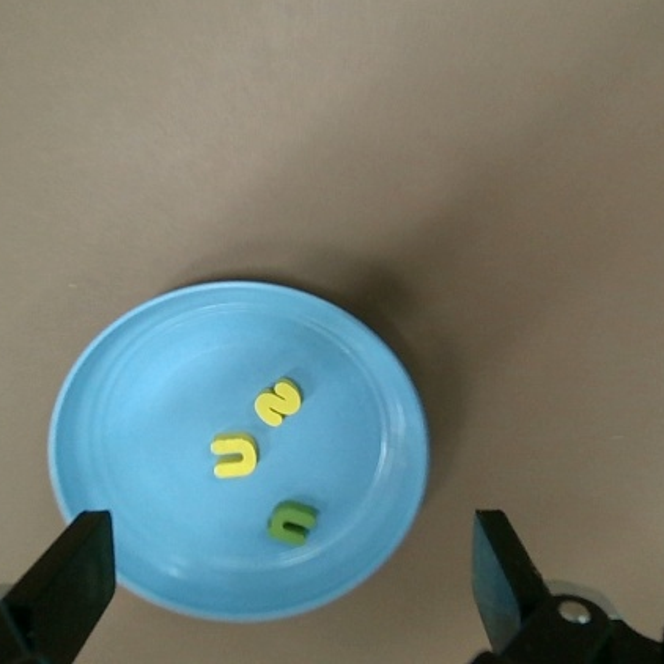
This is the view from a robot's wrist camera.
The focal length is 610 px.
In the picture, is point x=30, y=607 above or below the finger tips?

below

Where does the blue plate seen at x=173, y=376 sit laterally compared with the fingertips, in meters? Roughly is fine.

left by 0.07

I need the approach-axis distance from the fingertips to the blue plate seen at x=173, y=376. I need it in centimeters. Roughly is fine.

16

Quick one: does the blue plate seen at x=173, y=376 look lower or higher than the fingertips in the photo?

higher

